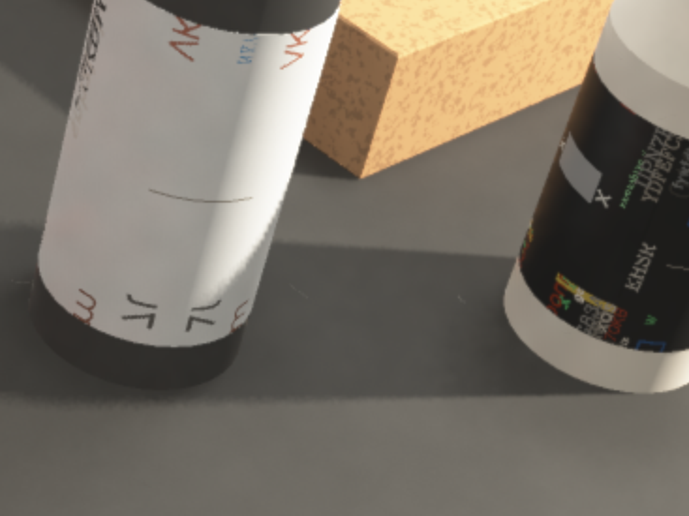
What's the range from the camera to the spot at pixel x=203, y=139? Close to 0.589 meters.
I'd like the distance from the camera to the bottle seen at x=678, y=147. Depth: 0.642 meters.
Estimate the camera's range to the spot at pixel x=365, y=263. 0.707 meters.
How far off is the spot at pixel x=233, y=329 from whoever took this picture? That's 0.638 meters.
Checking: how far is the spot at pixel x=190, y=199 from the bottle seen at x=678, y=147? That's roughly 0.133 meters.
Please estimate how far the spot at pixel x=299, y=181 lies from the spot at pixel x=267, y=106. Somewhere around 0.145 meters.
Please report how much more distance separates the camera from the spot at pixel x=299, y=181 than from the spot at pixel x=267, y=106. Close to 0.144 meters.
